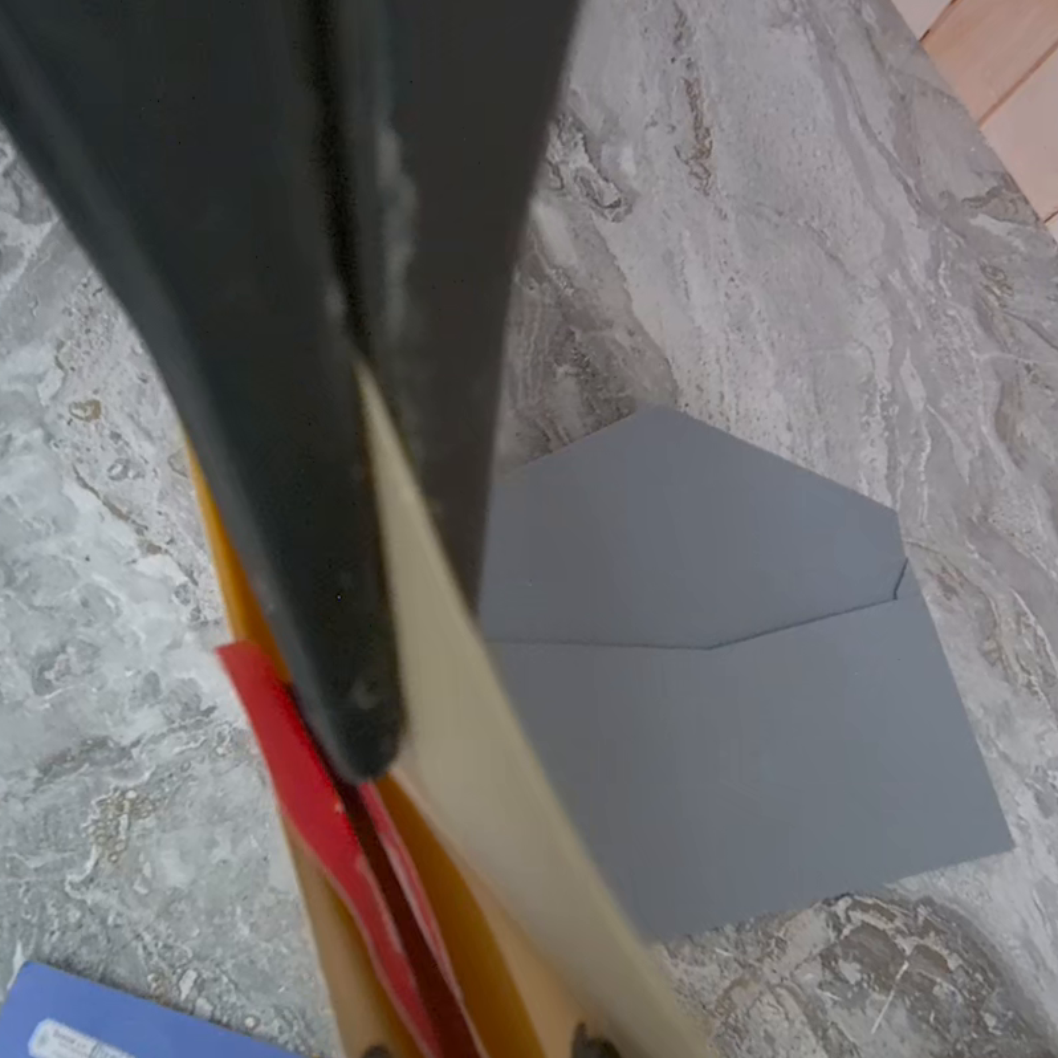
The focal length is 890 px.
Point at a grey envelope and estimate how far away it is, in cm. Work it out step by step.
Pixel: (702, 615)
Edge pixels: (633, 416), (807, 903)
Apparent span = √((807 - 633)² + (903 - 416)²) = 517 px
Actual span ≈ 17.3 cm
Distance from the camera = focal length × actual span / apparent span = 890 × 17.3 / 517 = 29.8 cm
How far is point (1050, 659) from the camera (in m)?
0.375
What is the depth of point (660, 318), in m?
0.370
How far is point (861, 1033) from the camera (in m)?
0.280
